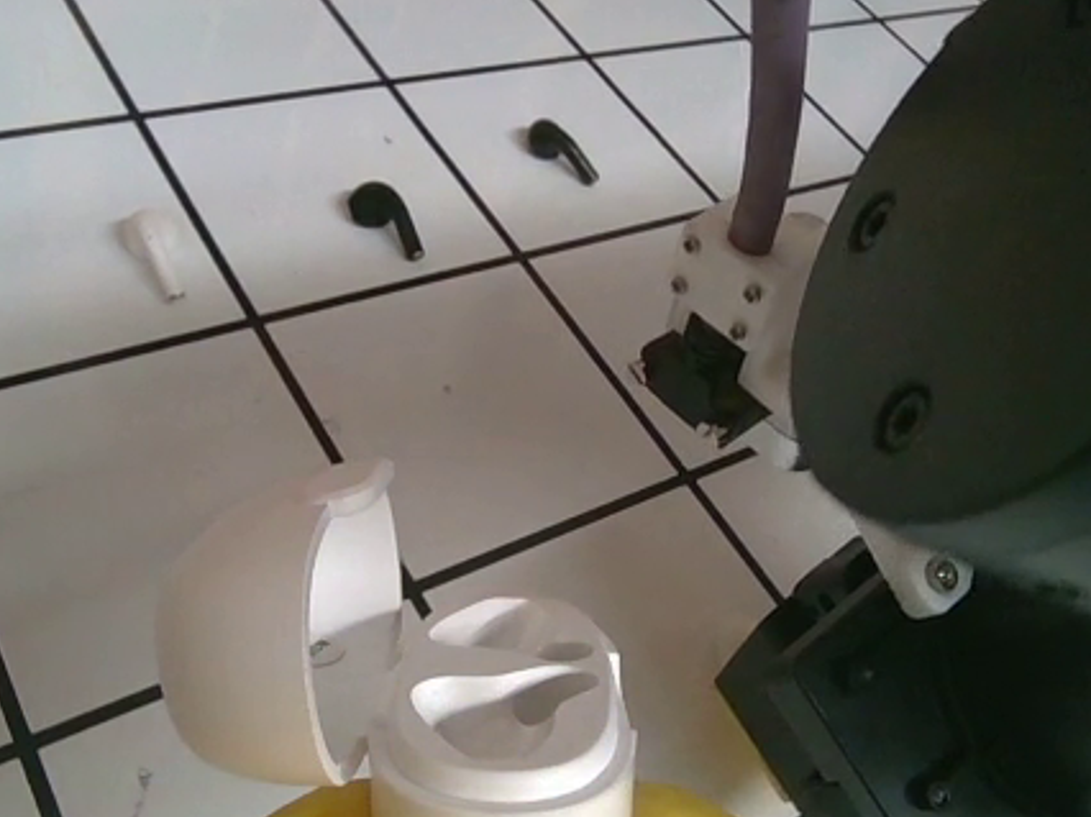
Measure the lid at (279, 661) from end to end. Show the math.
Actual size ≈ 2.7 cm
Edge pixels: (279, 487), (279, 782)
Apparent size = 782 − 487 = 295 px
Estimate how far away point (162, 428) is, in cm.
27.8
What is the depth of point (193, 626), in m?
0.087
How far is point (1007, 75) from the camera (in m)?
0.093
